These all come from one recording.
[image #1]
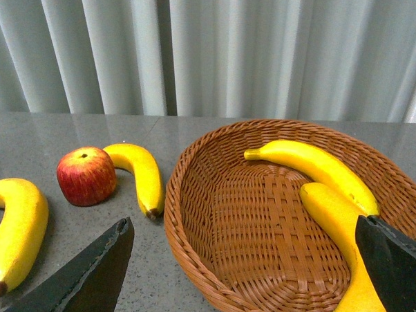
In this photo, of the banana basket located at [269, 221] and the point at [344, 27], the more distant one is the point at [344, 27].
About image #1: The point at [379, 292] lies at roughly 9 centimeters from the camera.
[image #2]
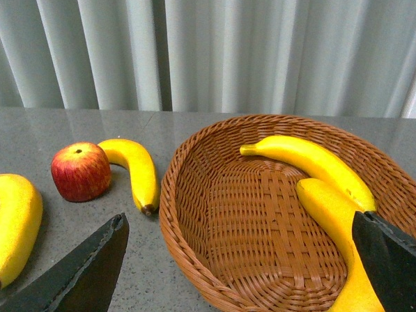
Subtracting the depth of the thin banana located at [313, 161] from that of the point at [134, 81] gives 30 centimeters.
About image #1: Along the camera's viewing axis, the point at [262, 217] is 31 centimeters out.
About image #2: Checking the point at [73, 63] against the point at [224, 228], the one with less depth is the point at [224, 228].
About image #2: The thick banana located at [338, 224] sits 26 centimeters from the camera.
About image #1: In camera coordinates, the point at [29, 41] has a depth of 60 centimeters.
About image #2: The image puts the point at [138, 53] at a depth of 59 centimeters.
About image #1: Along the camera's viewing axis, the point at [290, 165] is 39 centimeters out.
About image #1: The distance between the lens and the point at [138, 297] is 24 centimeters.
